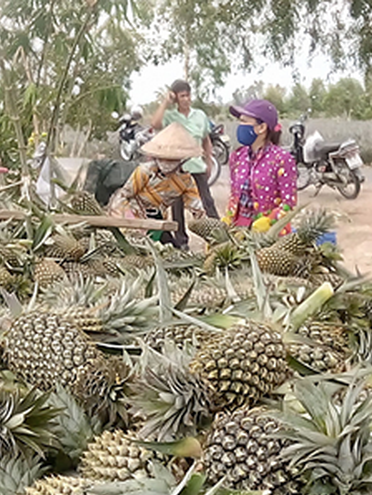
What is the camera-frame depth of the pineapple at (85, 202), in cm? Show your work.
Opposite edges: (66, 204), (103, 213)
Real size across the view ≈ 14.4 cm
Size in the image = √((103 − 66)² + (213 − 204)²) = 38 px
Focal length ≈ 770 px
Depth = focal length × real size / size in the image = 770 × 14.4 / 38 = 291.8 cm
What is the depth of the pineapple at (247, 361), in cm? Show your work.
Opposite edges: (201, 380), (282, 335)
Real size across the view ≈ 13.5 cm
Size in the image = √((282 − 201)² + (380 − 335)²) = 93 px
Depth = focal length × real size / size in the image = 770 × 13.5 / 93 = 111.8 cm
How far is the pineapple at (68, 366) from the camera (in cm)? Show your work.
Opposite edges: (3, 333), (123, 395)
Real size across the view ≈ 22.4 cm
Size in the image = √((123 − 3)² + (395 − 333)²) = 135 px
Depth = focal length × real size / size in the image = 770 × 22.4 / 135 = 127.8 cm
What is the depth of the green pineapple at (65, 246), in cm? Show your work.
Opposite edges: (47, 245), (85, 253)
Real size across the view ≈ 13.1 cm
Size in the image = √((85 − 47)² + (253 − 245)²) = 39 px
Depth = focal length × real size / size in the image = 770 × 13.1 / 39 = 258.6 cm
